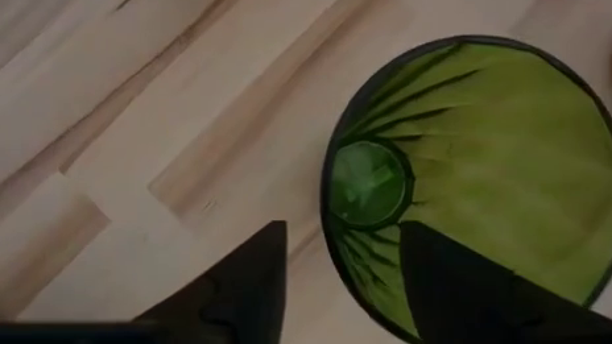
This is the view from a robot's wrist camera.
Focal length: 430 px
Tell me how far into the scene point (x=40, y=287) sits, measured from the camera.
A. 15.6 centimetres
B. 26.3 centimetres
B.
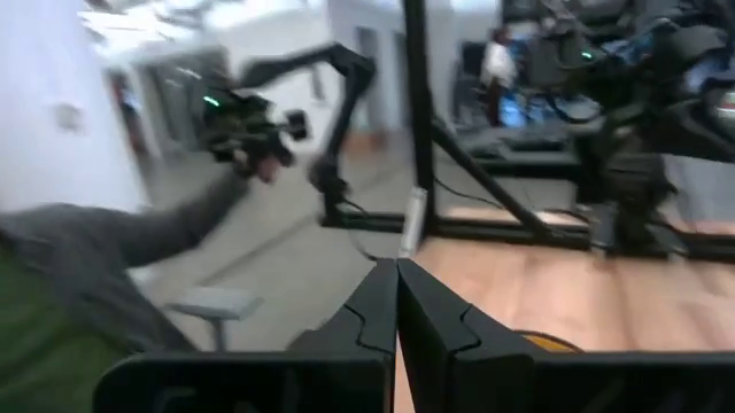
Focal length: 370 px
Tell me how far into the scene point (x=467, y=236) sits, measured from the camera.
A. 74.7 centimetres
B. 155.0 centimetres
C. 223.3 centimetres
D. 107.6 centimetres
A.
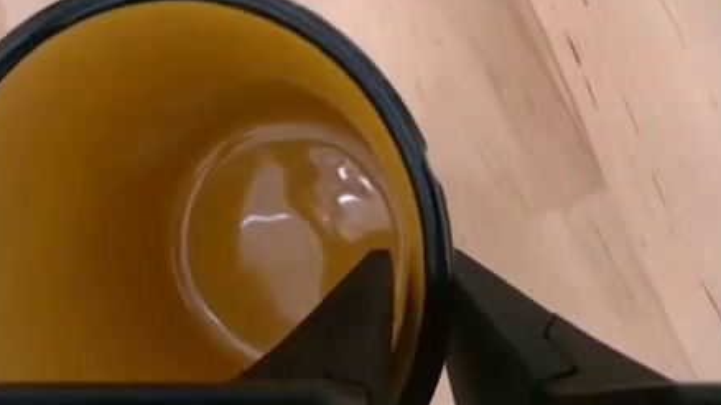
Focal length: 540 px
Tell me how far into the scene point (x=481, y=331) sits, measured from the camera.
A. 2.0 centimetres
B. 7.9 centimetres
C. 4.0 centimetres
B.
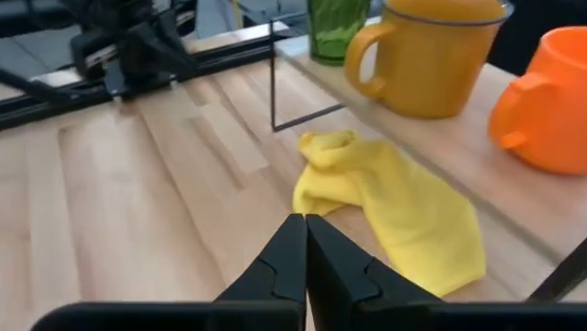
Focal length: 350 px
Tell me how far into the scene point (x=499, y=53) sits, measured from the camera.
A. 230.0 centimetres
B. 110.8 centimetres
A.
